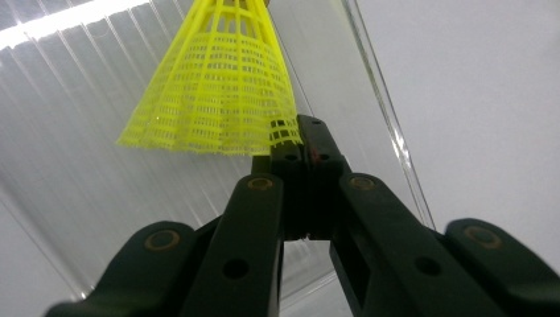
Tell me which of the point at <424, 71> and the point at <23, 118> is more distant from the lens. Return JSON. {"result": "point at <424, 71>"}
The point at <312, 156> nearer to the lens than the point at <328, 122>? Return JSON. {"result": true}
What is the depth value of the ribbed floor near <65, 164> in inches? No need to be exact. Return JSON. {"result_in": 5}
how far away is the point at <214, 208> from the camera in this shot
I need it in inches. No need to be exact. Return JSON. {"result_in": 6}
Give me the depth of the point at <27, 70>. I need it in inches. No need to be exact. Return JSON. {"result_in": 5}
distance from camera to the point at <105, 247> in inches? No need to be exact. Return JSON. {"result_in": 6}
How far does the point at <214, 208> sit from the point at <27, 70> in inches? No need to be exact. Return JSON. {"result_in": 4}
